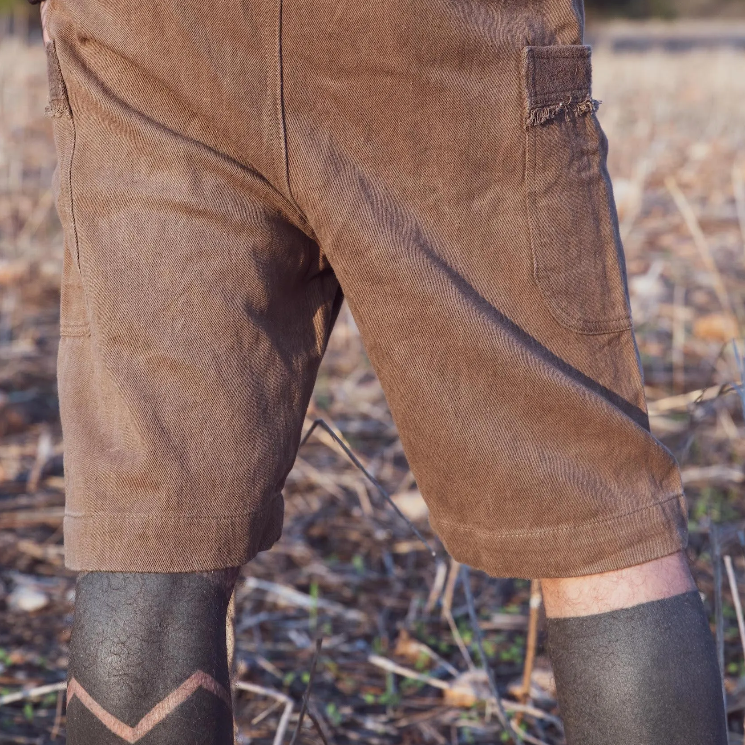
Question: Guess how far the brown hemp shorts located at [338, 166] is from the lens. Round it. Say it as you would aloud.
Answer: one hundred thirty-two centimetres

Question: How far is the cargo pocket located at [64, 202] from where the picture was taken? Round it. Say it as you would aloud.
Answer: one hundred thirty-eight centimetres

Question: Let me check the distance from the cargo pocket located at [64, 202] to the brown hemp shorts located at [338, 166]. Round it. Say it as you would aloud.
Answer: twenty-one centimetres

